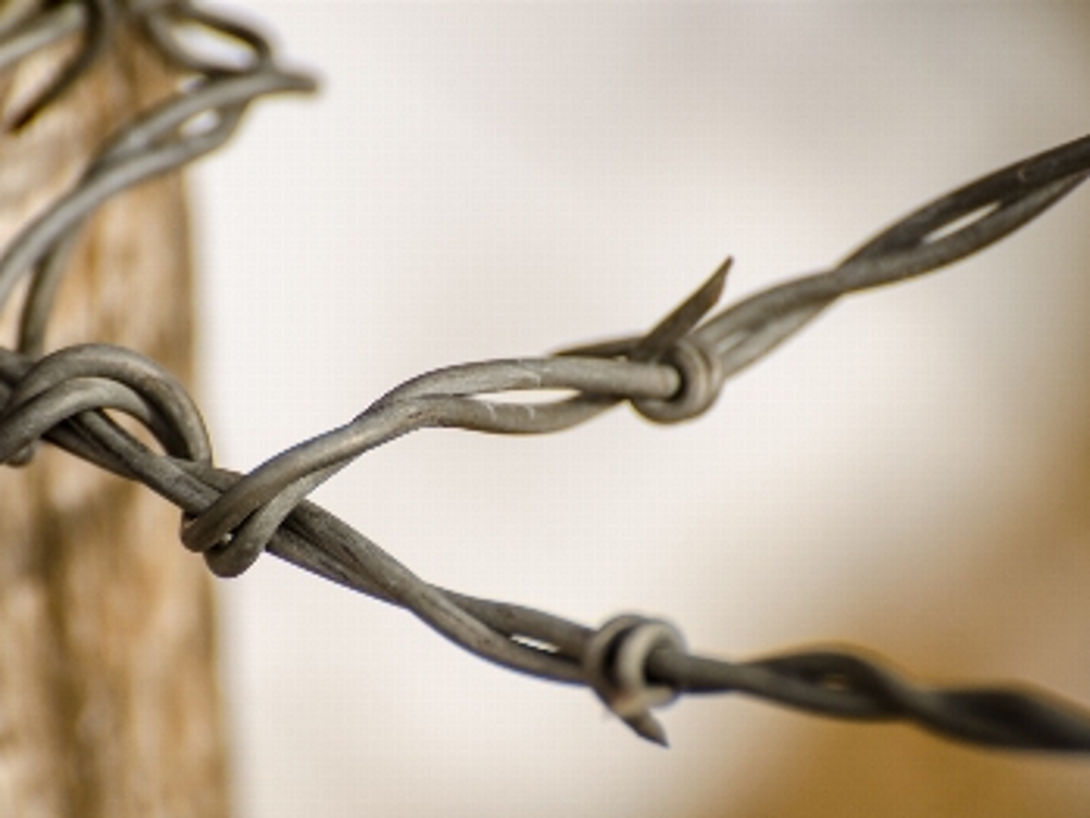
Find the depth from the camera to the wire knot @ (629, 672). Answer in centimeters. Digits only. 26.9
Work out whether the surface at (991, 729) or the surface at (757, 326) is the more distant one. surface at (757, 326)
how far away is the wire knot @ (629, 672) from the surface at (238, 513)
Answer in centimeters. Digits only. 6.2
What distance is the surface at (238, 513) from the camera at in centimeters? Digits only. 27.3
